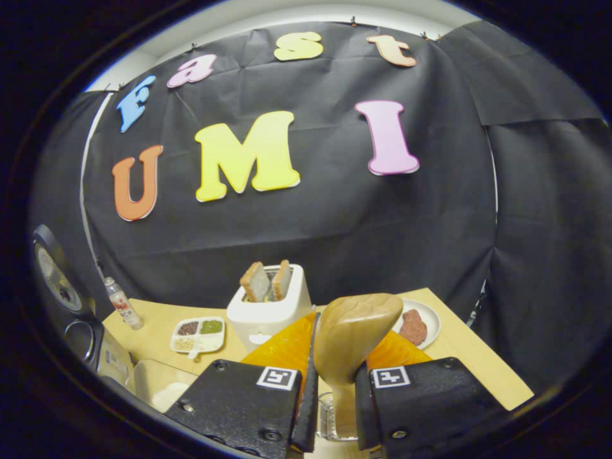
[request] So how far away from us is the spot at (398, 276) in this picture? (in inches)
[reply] 24.8in
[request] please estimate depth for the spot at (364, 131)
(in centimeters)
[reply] 57.2cm
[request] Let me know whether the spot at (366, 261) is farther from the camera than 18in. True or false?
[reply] True
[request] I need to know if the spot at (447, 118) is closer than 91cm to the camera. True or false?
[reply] True
